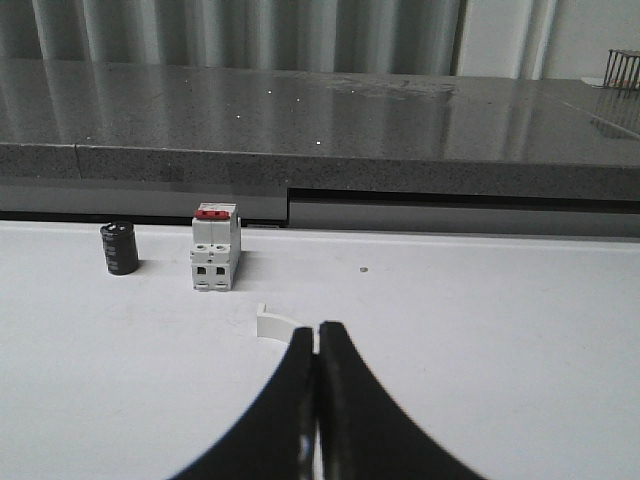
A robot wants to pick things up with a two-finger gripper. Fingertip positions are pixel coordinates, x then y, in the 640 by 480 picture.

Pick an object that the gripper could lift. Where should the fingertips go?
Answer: [[92, 259], [148, 250]]

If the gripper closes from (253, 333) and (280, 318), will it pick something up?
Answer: Yes

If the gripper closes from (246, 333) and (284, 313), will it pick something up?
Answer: Yes

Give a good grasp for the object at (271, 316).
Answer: [[241, 341], [297, 316]]

